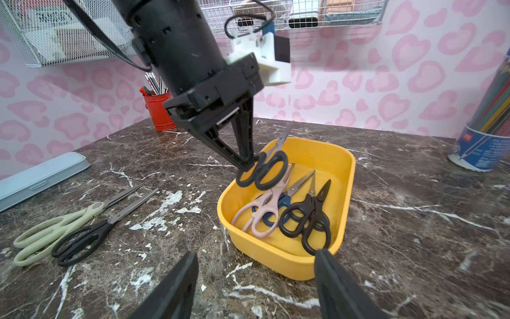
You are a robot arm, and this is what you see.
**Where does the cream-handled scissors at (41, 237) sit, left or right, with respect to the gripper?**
left

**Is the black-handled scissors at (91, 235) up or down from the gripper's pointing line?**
down

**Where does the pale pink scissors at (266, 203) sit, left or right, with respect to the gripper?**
right

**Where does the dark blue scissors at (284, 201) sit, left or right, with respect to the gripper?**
right

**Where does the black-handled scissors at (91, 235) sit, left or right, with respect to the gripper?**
left

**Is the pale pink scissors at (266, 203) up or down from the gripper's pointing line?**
down

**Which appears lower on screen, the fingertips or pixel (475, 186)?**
the fingertips

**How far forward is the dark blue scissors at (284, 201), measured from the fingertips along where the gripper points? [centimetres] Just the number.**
19.1

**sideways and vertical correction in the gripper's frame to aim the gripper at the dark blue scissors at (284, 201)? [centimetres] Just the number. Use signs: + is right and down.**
[5.3, 11.4]

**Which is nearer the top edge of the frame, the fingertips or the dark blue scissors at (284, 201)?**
the dark blue scissors at (284, 201)

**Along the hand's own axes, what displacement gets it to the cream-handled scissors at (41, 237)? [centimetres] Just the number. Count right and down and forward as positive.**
[-35.5, 15.3, 14.7]

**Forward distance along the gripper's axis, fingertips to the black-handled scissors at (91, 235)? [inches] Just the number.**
5.6

